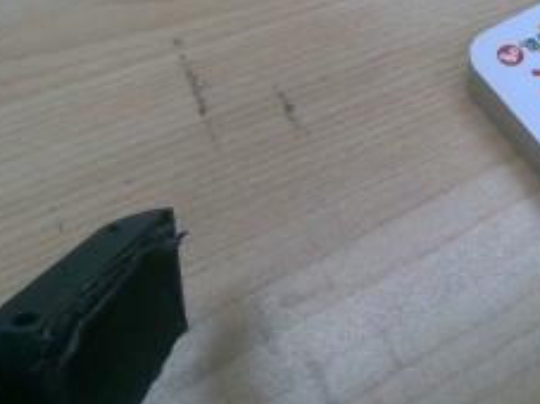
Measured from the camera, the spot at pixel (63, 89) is sixteen centimetres away.
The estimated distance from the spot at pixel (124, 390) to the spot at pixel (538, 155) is ten centimetres.
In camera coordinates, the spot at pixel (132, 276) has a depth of eight centimetres.
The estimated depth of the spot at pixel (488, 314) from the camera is eleven centimetres.
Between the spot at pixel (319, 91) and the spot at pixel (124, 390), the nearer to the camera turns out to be the spot at pixel (124, 390).
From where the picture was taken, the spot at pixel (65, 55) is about sixteen centimetres away.
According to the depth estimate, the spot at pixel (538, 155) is eleven centimetres from the camera.
